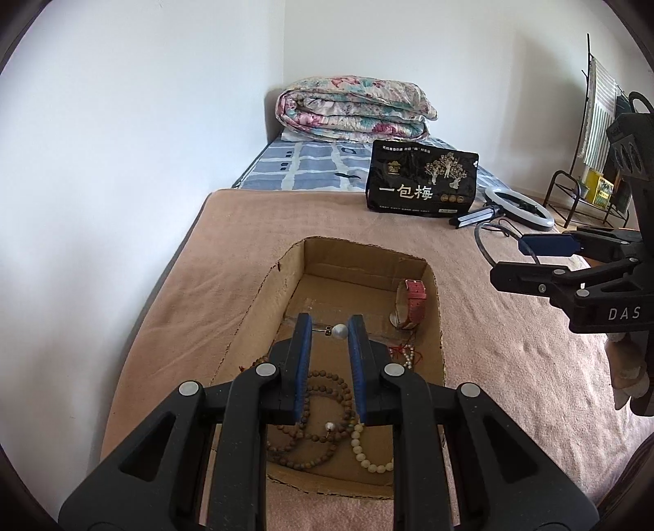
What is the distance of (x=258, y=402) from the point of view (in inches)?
2.42

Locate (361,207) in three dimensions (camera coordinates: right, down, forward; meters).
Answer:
(0.072, -0.105, 0.525)

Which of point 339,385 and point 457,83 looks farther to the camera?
point 457,83

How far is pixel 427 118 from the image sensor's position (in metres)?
0.991

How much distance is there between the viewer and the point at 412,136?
1.056 m

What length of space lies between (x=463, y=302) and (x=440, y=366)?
167 millimetres

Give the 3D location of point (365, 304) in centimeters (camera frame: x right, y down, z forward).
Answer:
(4.7, 5.9, 30.8)

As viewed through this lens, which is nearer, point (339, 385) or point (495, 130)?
point (339, 385)

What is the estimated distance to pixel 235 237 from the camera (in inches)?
16.43

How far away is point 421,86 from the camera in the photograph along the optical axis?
4.152 feet

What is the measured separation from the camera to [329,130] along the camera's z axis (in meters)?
1.025

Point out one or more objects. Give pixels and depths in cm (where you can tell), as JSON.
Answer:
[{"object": "shallow cardboard box", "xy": [262, 302], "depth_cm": 24.2}, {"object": "pearl pin", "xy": [339, 331]}, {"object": "white bead bracelet", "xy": [368, 454]}, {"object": "ring light", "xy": [519, 204]}, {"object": "black snack bag", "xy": [421, 180], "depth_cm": 46.7}, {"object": "folded floral quilt", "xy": [352, 110], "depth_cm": 98.3}]

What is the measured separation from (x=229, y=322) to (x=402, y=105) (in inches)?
43.13

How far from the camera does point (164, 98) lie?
0.281 meters

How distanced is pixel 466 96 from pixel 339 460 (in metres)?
1.939

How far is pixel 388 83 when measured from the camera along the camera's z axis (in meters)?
0.909

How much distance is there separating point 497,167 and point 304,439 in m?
2.149

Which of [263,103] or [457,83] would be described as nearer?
[263,103]
